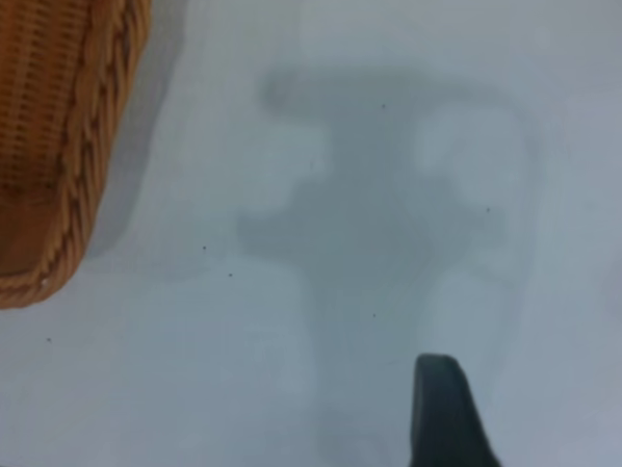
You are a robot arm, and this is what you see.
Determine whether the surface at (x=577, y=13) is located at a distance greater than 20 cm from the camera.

yes

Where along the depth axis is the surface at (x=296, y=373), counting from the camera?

38.8 cm

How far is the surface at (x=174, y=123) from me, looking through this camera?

35.5 cm

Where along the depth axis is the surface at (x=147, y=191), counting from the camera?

35.9 cm

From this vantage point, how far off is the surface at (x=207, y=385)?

38.3 cm

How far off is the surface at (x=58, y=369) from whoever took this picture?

37.1 cm

